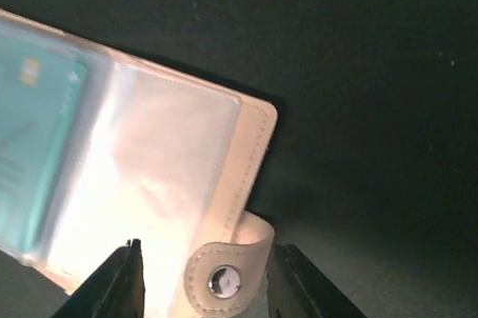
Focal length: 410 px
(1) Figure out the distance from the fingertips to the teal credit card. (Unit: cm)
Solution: 12.3
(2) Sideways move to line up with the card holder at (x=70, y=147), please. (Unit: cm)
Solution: left 5.7
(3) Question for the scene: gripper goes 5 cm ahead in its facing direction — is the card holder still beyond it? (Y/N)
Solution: Y
